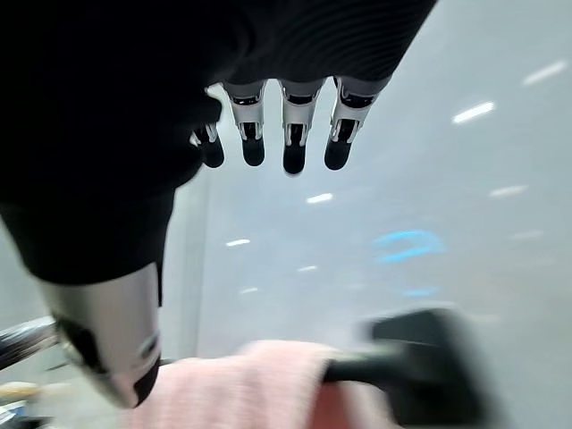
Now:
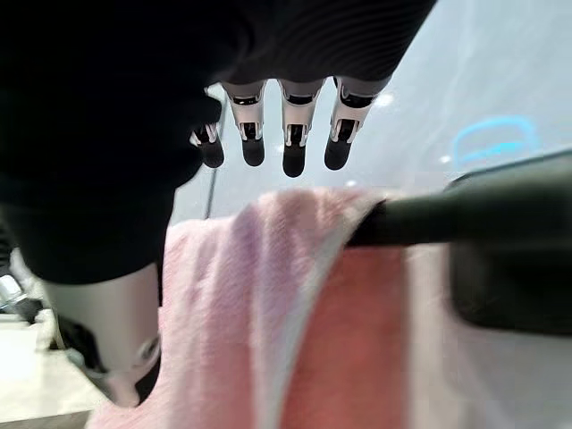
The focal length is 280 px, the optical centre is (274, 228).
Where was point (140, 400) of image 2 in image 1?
on the gripper
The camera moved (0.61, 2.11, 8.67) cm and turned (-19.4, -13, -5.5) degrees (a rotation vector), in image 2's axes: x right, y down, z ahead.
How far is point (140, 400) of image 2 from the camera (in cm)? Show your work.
Same point in image 1: it moves with the camera, so can't triangulate
Depth by eye: about 8.4 cm
